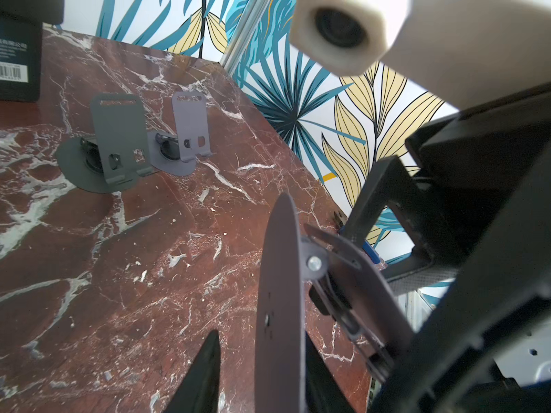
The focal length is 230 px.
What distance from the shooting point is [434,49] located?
3.17 inches

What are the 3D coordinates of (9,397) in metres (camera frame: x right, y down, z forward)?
(-0.179, 0.120, 0.141)

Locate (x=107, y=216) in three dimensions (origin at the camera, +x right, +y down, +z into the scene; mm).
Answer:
(-186, 10, 242)

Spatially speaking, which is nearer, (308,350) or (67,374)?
(308,350)

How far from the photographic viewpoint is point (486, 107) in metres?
0.092

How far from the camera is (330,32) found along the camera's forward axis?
0.262 ft

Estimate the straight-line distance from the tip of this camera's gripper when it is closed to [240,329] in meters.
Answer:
0.201

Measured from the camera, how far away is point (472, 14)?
0.067 meters

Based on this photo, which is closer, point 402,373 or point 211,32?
point 402,373

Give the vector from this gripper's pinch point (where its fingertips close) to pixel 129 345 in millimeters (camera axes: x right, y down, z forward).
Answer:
(-123, 66, 102)

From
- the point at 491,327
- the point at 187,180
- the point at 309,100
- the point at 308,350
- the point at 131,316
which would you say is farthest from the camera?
the point at 309,100

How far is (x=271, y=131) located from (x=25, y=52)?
19.11 inches

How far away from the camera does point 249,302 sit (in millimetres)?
302

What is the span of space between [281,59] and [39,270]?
66.3 cm

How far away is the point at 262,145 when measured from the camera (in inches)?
21.94

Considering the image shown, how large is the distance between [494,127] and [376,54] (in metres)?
0.042

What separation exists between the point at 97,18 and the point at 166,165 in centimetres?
30.9

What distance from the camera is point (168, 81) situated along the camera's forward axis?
1.490ft

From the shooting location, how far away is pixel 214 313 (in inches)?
10.36

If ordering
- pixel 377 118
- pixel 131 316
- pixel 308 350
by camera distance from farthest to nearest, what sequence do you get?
pixel 377 118 → pixel 131 316 → pixel 308 350

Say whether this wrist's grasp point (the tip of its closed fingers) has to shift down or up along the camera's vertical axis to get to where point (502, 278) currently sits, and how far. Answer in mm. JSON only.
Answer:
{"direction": "up", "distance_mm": 36}

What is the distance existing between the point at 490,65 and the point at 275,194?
0.405 meters

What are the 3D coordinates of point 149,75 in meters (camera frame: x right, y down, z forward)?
(-0.243, -0.236, 0.424)

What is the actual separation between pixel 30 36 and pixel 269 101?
1.806 feet

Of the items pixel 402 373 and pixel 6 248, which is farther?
pixel 6 248

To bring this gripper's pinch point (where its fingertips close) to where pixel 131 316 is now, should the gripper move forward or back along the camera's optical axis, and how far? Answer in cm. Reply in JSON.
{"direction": "forward", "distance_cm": 11.4}

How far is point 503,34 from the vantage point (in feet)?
0.225
